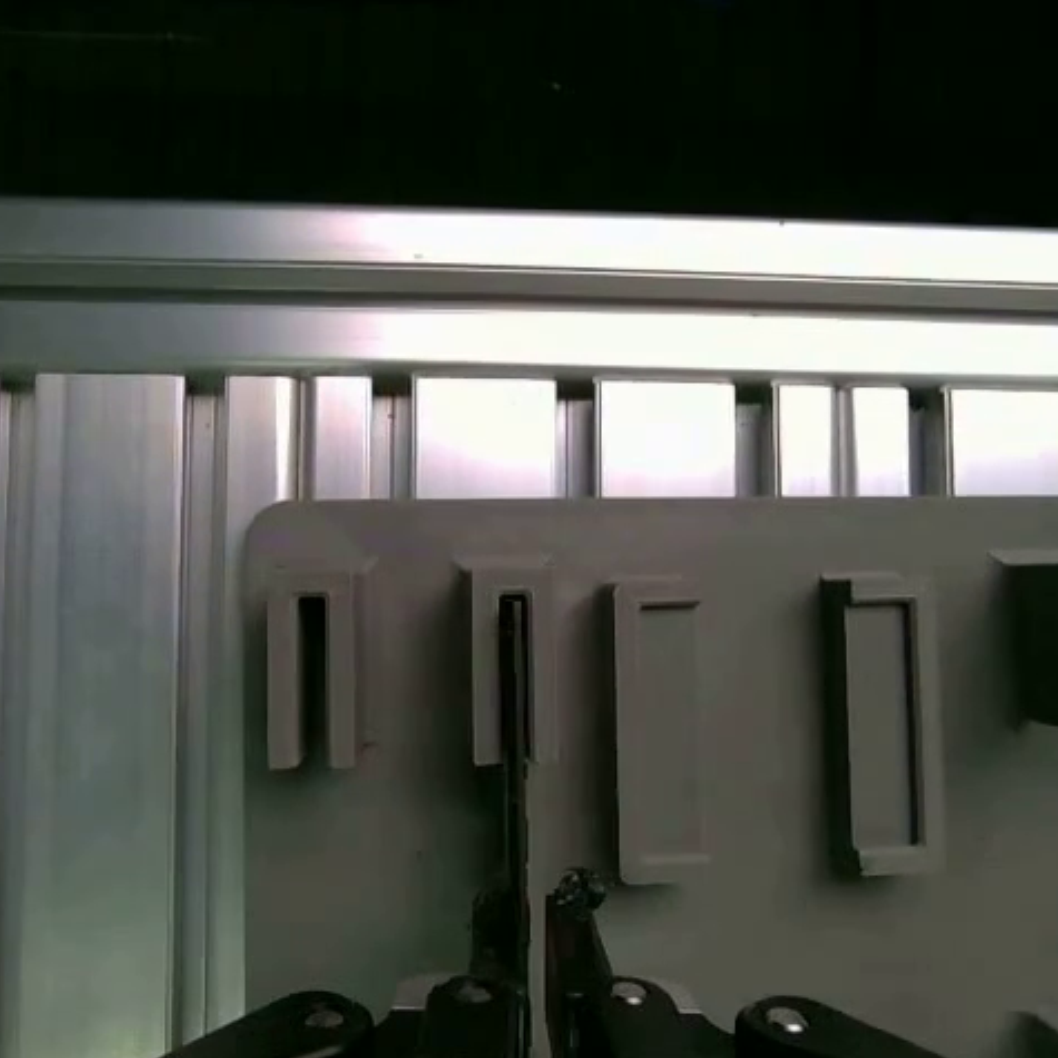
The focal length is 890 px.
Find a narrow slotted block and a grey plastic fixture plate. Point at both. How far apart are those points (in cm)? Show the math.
Narrow slotted block: at (880, 642), depth ≈ 17.7 cm
Grey plastic fixture plate: at (791, 698), depth ≈ 18.4 cm
Gap across the image ≈ 2.0 cm
Depth gap = 18.4 − 17.7 = 0.7 cm
Total distance = √(gap across the image² + depth gap²) = √(2.0² + 0.7²) = 2.1 cm
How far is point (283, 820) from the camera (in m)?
0.178
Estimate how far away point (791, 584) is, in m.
0.186
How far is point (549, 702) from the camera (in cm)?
16.2
